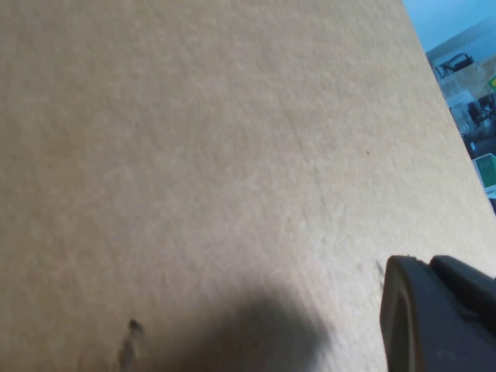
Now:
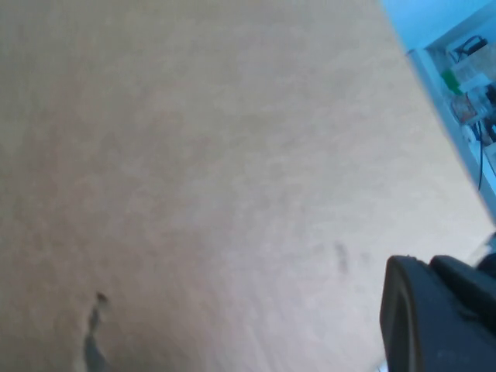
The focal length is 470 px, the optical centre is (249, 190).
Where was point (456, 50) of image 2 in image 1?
[442, 66]
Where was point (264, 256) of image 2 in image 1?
[307, 273]
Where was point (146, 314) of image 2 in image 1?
[184, 343]
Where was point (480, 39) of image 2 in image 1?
[467, 57]
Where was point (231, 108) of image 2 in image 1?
[269, 102]
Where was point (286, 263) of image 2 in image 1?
[329, 282]
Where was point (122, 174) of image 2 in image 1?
[156, 171]
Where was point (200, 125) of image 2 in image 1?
[239, 119]
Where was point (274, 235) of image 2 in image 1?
[316, 250]
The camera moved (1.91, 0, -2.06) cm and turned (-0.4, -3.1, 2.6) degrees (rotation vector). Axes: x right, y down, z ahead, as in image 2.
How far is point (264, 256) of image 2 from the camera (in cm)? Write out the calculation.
Match in image 1: (307, 273)
Lens distortion: small
Without the rotation = (307, 273) rotated by (0.4, 3.1, -2.6) degrees = (337, 267)
Parallax in x = 337 - 264 = 73 px
Pixels from centre = 337 - 249 = 88 px
Depth = (focal length · move right - pixels from centre · move ahead) / parallax = (470 · 1.91 - 88 · (-2.06)) / 73 = (897.7 - (-181.28)) / 73 = 1078.98 / 73 = 14.8 cm
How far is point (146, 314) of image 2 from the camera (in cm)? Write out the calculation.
Match in image 1: (184, 343)
Lens distortion: small
Without the rotation = (184, 343) rotated by (0.4, 3.1, -2.6) degrees = (217, 341)
Parallax in x = 217 - 146 = 71 px
Pixels from centre = 217 - 249 = -32 px
Depth = (focal length · move right - pixels from centre · move ahead) / parallax = (470 · 1.91 - (-32) · (-2.06)) / 71 = (897.7 - 65.92) / 71 = 831.78 / 71 = 11.7 cm
